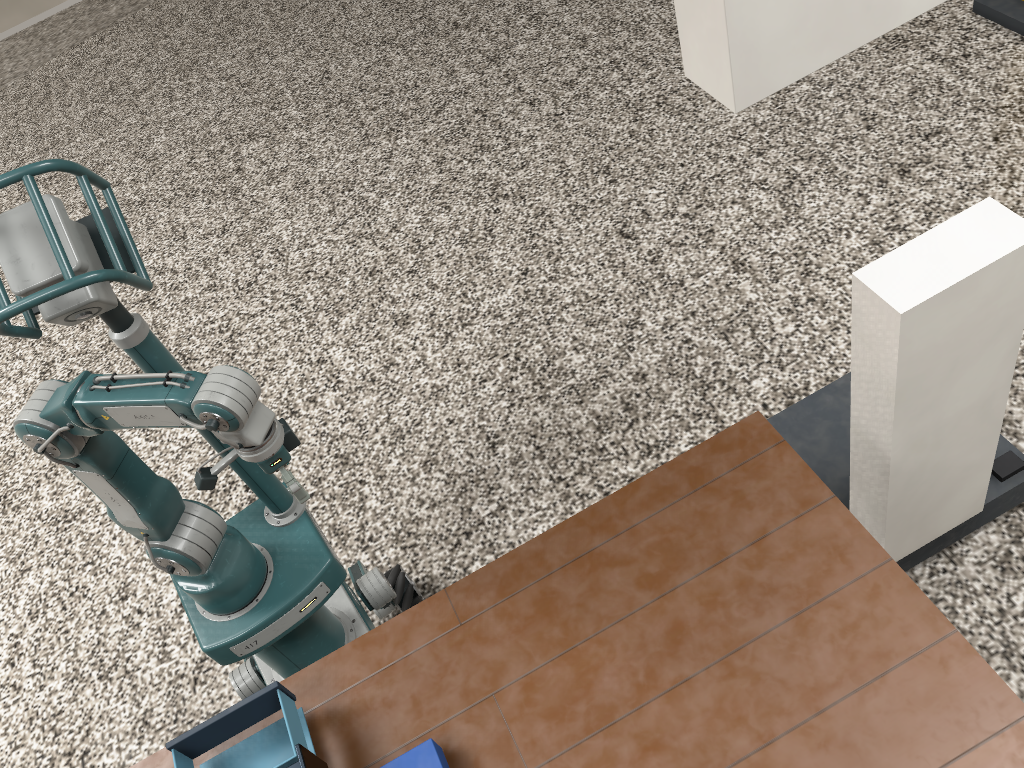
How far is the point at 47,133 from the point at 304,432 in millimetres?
3189

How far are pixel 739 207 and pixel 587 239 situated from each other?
552 mm

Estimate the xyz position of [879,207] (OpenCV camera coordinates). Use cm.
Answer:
(123.3, -59.2, 304.7)

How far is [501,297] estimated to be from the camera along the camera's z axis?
3.279 metres

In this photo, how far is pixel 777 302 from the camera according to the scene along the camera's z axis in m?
2.913

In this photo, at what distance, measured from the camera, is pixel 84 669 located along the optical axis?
276.3cm

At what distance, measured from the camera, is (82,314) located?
1.286 metres

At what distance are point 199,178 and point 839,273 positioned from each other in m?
3.010

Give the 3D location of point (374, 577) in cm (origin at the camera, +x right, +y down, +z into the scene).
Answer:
(-33.3, 46.8, 219.8)

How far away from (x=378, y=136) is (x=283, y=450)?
10.452 feet

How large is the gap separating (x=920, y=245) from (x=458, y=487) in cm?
162.7

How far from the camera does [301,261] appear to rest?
3740mm

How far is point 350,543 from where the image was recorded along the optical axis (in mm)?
2784

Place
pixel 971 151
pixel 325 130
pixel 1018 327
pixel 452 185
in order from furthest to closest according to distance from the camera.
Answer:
pixel 325 130, pixel 452 185, pixel 971 151, pixel 1018 327

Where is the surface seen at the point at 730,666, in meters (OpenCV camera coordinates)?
(0.336, 0.434, 1.395)

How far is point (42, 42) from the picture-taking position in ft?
19.691

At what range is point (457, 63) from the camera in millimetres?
4379

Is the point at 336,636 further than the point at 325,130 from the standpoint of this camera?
No

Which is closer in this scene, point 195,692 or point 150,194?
point 195,692

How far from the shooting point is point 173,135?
4.712 metres

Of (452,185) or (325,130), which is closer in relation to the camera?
(452,185)

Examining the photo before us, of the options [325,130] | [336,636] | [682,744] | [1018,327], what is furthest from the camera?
[325,130]

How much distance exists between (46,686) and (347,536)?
3.328 ft
